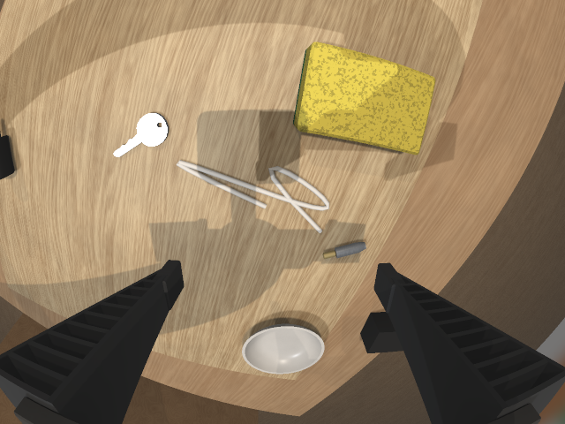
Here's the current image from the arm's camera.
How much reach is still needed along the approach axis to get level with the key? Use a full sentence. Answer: Along the gripper's pointing direction, the key lies ahead of the fingertips by 8.3 cm.
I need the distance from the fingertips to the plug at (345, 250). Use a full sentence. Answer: The Euclidean distance from the gripper fingertips to the plug at (345, 250) is 12.0 cm.
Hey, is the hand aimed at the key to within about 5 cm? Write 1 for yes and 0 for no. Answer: 0
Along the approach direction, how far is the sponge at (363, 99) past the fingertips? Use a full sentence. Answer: The remaining forward travel before the fingers are even with the sponge at (363, 99) is 6.4 cm.
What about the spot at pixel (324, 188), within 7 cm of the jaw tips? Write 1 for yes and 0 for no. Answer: 0
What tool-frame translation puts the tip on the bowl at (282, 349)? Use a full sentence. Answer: My fingers reach the bowl once I move 0.2 cm to the right, 16.4 cm down and 12.1 cm forward.
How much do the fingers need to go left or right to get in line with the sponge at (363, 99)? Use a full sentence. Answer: The left/right gap between the gripper fingers and the sponge at (363, 99) measures 5.1 cm to the right.
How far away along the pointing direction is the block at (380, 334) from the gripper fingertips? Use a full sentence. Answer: Depth-wise, along the approach, the block at (380, 334) lies in front of the fingers by 9.8 cm.
